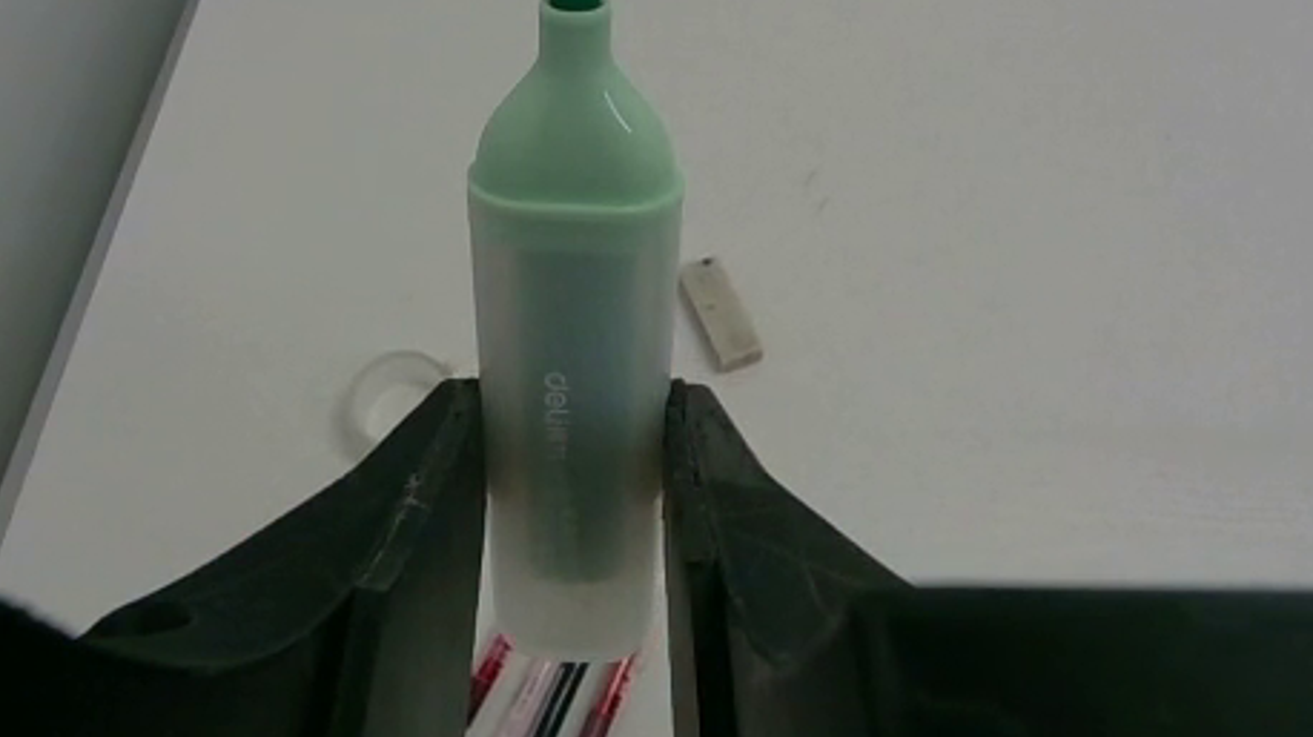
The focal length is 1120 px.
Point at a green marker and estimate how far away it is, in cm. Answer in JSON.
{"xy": [571, 179], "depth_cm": 11.7}
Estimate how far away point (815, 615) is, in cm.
7.3
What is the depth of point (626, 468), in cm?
14.1
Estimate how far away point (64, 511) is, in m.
0.482
